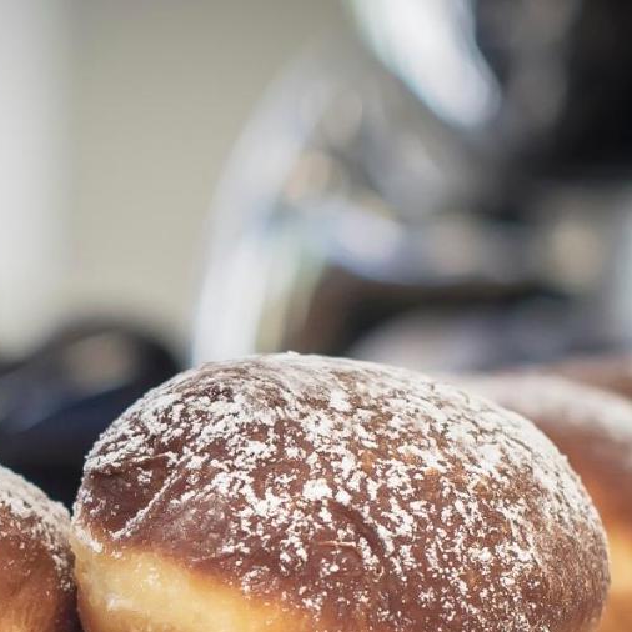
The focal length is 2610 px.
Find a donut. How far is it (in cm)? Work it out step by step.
Position in the image: (332, 556)
Endpoints: (74, 532), (602, 581)
Span in the image = sqrt((602 - 74)**2 + (581 - 532)**2) = 530 px
Actual span ~ 8.7 cm
Depth = focal length * actual span / span in the image = 2610 * 8.7 / 530 = 42.8 cm
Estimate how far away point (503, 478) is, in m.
0.439
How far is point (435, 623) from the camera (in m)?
0.421
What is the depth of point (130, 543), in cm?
43.3
